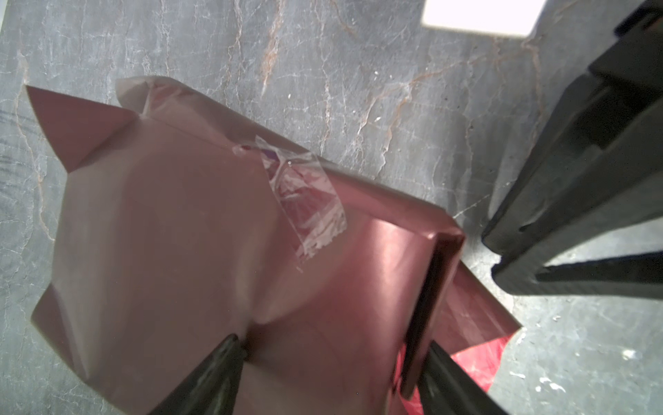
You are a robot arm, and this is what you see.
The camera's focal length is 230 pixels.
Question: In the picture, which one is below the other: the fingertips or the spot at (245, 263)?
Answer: The fingertips appear below the spot at (245, 263) in the picture.

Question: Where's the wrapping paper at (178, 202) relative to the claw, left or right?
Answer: That's left.

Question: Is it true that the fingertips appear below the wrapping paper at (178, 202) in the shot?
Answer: Yes.

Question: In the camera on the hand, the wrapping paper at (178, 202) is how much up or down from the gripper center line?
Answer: Approximately 46 mm up.

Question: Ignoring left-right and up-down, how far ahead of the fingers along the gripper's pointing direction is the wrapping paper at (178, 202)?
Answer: Roughly 27 mm ahead of the tips.

